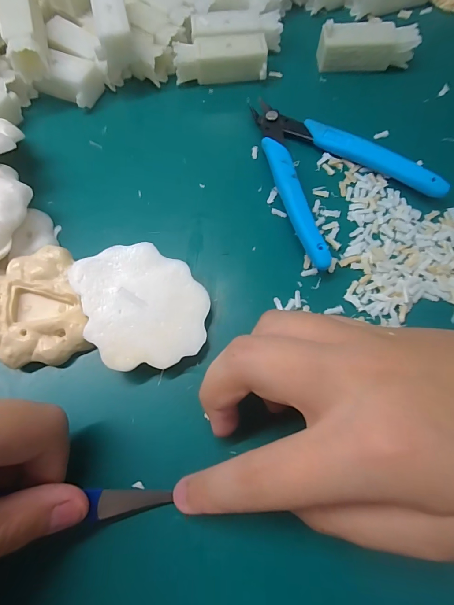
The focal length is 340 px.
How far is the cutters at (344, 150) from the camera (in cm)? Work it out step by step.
Opposite edges: (251, 109), (448, 190)
True size ≈ 12.5 cm
Apparent size = √((448 - 251)² + (190 - 109)²) = 213 px
Depth = focal length · true size / apparent size = 340 · 12.5 / 213 = 20.0 cm
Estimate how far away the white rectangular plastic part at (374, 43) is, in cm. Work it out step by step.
Opposite edges: (317, 45), (420, 43)
True size ≈ 6.9 cm
Apparent size = √((420 - 317)² + (45 - 43)²) = 103 px
Depth = focal length · true size / apparent size = 340 · 6.9 / 103 = 22.8 cm
